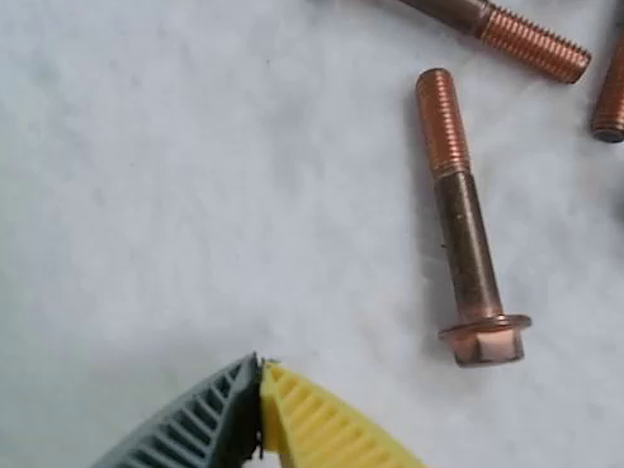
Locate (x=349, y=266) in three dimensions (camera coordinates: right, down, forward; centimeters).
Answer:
(1.0, 0.9, 15.6)

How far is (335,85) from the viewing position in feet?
0.555

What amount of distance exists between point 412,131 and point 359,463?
3.91 inches

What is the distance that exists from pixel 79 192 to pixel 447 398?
119 millimetres

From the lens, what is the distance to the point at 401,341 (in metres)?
0.151

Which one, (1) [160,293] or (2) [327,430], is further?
(1) [160,293]

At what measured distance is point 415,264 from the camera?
0.156m

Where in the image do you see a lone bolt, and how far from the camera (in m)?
(467,250), 0.147 m

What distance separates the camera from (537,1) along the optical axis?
0.169 meters

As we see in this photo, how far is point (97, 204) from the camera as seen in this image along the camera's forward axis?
0.166 metres

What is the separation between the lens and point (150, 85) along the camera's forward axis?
0.173m

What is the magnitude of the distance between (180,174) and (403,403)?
0.293ft

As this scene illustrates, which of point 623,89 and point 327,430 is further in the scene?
point 623,89

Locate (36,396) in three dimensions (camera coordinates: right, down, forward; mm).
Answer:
(-77, 45, 155)

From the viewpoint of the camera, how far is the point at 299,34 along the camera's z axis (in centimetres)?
17.4

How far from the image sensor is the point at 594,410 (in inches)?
5.71

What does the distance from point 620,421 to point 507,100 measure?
9.0 centimetres
